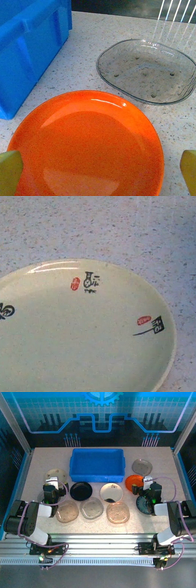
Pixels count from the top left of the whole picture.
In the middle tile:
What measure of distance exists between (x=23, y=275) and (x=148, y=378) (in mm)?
132

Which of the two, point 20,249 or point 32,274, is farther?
point 20,249

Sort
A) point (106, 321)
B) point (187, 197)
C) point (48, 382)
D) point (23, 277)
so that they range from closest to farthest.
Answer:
point (48, 382)
point (106, 321)
point (23, 277)
point (187, 197)

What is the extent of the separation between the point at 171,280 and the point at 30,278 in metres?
0.120

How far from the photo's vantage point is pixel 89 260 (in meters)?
0.250

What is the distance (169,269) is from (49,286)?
109 mm

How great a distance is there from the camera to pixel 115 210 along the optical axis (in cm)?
35.5

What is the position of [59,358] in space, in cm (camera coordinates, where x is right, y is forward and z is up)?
(-2.6, 19.9, -4.4)

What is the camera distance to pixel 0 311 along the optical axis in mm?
228

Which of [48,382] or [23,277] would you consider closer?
[48,382]

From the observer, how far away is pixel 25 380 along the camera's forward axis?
0.185 metres

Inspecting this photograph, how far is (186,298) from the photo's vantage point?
23.9cm

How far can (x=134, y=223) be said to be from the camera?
0.331m

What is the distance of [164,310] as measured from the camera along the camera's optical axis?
207 millimetres

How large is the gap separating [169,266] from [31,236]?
0.481 ft

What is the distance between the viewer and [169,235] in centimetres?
31.1

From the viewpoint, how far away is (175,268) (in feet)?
0.887

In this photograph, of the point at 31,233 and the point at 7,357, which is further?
the point at 31,233

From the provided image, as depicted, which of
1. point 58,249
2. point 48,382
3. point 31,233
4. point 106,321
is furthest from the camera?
point 31,233

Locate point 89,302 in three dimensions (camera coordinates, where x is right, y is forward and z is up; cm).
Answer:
(-0.7, 23.9, -0.7)

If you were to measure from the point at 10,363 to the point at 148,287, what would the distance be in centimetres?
11.3

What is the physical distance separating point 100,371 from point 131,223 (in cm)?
19.4

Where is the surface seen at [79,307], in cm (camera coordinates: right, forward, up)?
(-1.4, 23.6, -1.1)
